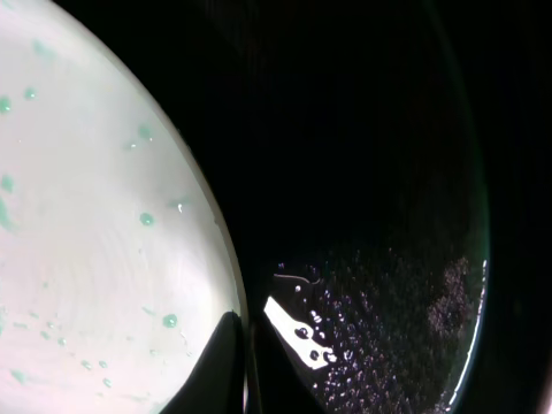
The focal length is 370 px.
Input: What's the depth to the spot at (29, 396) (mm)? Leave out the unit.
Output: 132
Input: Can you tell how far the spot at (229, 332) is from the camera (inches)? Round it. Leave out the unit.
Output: 3
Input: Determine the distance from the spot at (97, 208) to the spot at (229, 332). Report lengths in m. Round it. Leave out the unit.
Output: 0.06
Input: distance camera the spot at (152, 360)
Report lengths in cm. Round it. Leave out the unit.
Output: 12
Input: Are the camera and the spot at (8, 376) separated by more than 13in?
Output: no
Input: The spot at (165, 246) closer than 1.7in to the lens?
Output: no
